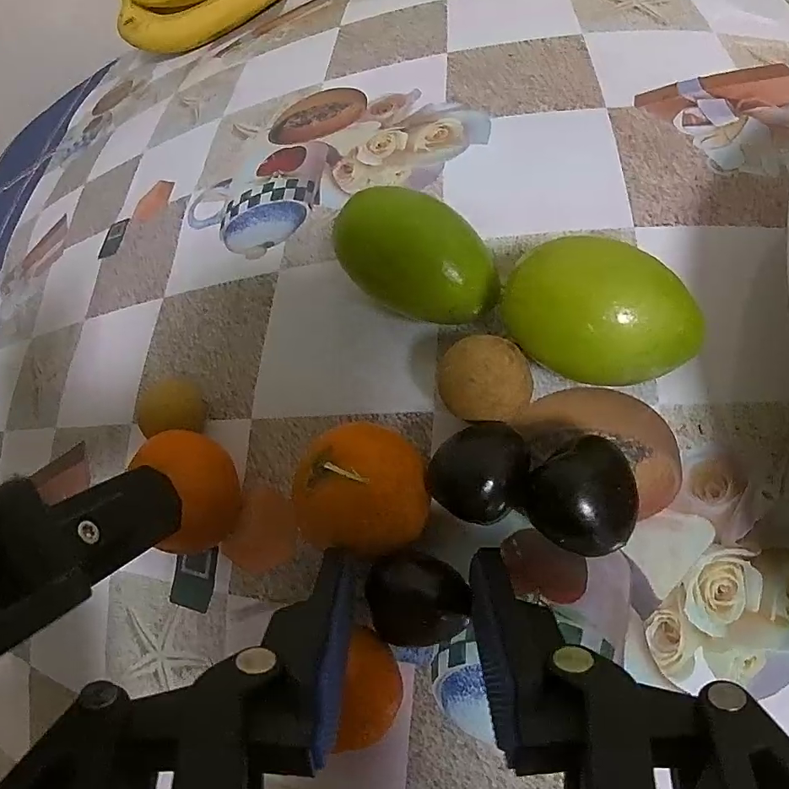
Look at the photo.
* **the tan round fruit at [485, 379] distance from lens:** 13 cm
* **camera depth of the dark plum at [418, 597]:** 12 cm
